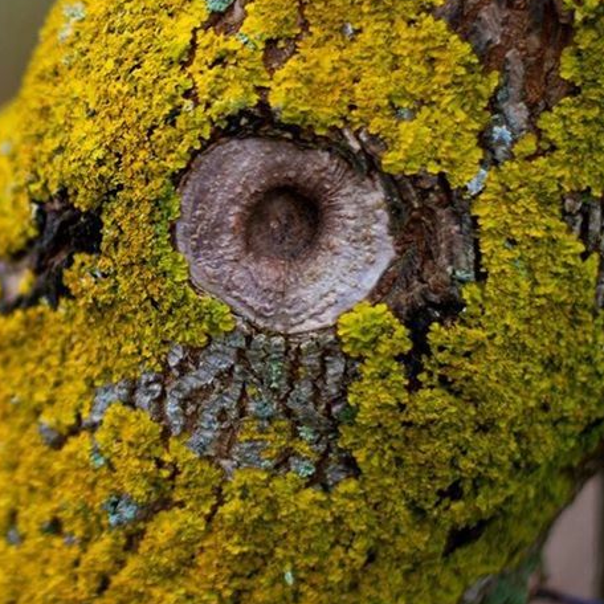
estimated width of the round knot on trunk (centimetres) = 4
the round knot on trunk camera range (centimetres) = 31
